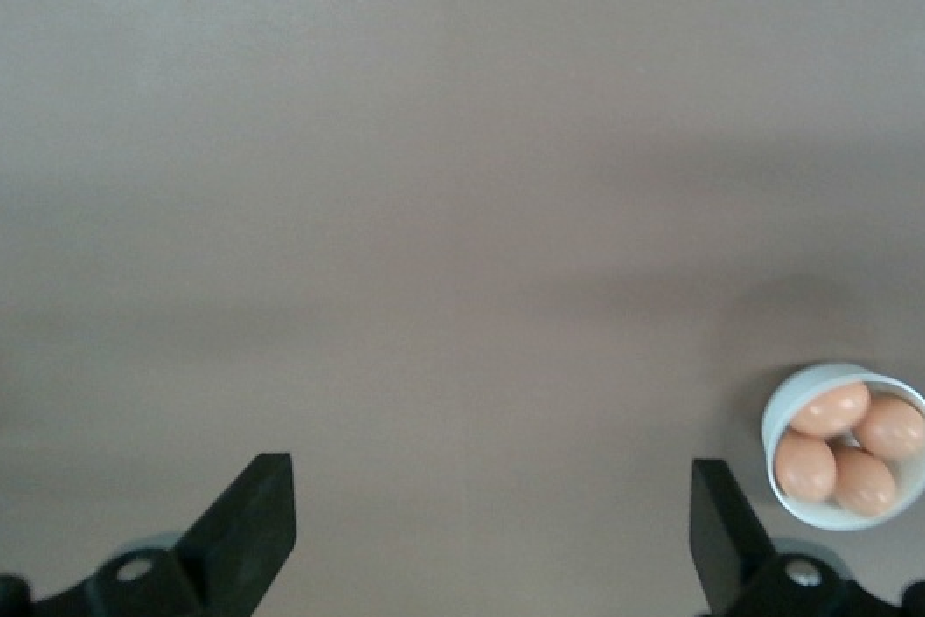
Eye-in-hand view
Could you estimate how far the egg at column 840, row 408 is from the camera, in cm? 45.4 cm.
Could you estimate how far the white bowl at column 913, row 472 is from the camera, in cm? 47.3 cm.
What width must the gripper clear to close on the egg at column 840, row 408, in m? 0.030 m.
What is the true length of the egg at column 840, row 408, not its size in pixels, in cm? 5.7 cm.
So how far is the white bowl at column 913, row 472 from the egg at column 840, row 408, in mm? 82 mm.
